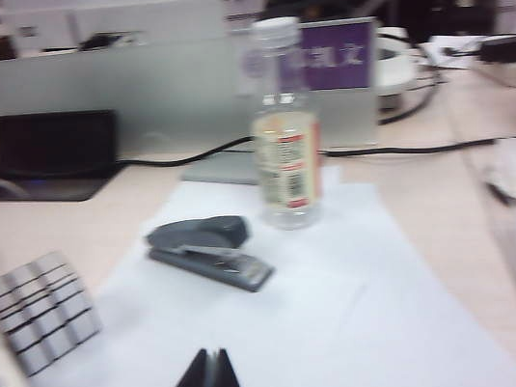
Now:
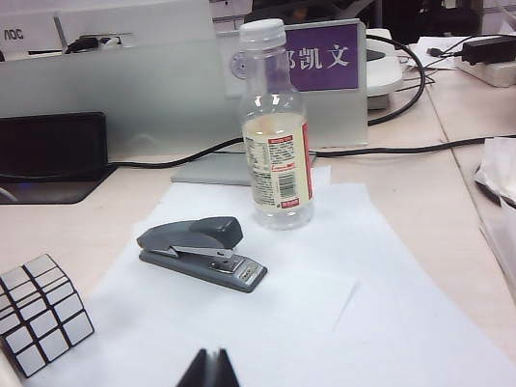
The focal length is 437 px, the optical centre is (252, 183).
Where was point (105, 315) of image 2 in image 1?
[111, 313]
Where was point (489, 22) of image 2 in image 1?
[503, 21]
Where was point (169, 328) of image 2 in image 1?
[174, 327]
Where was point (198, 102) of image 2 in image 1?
[207, 101]
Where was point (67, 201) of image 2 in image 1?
[76, 198]
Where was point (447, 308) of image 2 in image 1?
[456, 312]
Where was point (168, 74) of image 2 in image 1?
[177, 73]
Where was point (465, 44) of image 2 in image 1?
[479, 44]
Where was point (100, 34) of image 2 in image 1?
[115, 32]
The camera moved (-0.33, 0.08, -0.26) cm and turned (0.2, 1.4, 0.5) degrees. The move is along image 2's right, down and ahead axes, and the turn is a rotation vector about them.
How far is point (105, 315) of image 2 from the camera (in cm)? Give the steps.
In image 1: (111, 313)
Lens distortion: small
Corrected for the turn = (111, 313) rotated by (-0.2, -1.4, -0.5) degrees = (100, 317)
Disparity in x = 100 - 105 = -5 px, too small to triangulate
Estimated depth ≈ 37.8 cm
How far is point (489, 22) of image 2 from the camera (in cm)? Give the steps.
In image 1: (503, 21)
Lens distortion: small
Corrected for the turn = (503, 21) rotated by (-0.2, -1.4, -0.5) degrees = (487, 23)
Disparity in x = 487 - 489 = -2 px, too small to triangulate
Estimated depth ≈ 309.7 cm
